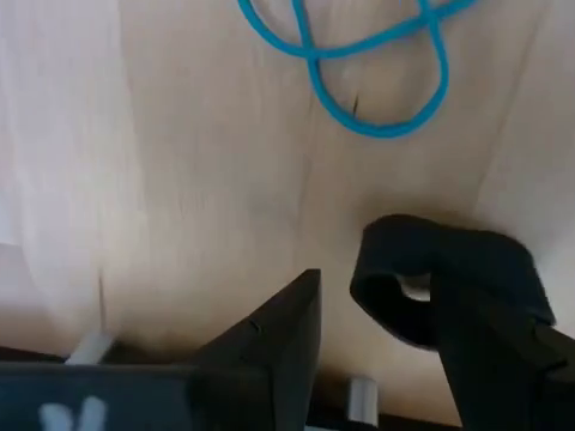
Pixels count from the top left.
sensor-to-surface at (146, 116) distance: 105 mm
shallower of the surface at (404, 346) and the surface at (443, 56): the surface at (443, 56)
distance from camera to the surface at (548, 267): 104 mm
